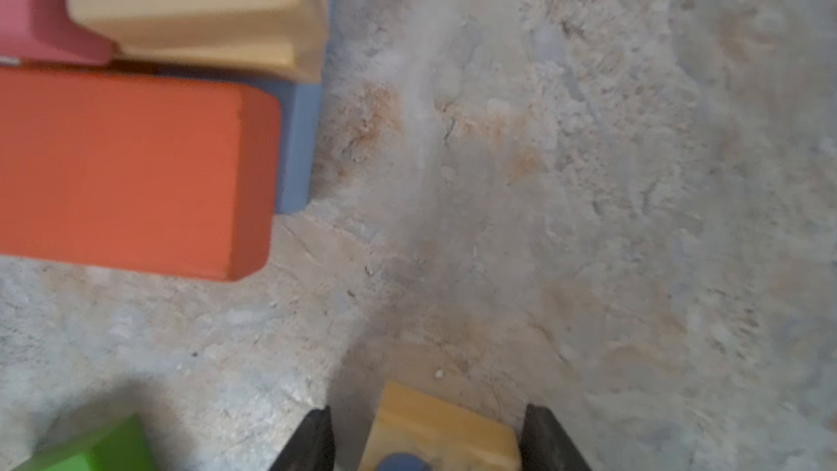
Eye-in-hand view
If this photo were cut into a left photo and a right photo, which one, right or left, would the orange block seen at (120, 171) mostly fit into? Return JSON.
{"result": "left"}

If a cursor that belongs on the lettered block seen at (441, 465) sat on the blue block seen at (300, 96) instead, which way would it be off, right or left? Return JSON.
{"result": "left"}

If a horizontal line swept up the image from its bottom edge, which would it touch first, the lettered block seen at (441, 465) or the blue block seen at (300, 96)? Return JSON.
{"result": "the lettered block"}

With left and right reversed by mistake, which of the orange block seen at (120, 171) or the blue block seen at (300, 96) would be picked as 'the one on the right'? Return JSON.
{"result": "the orange block"}

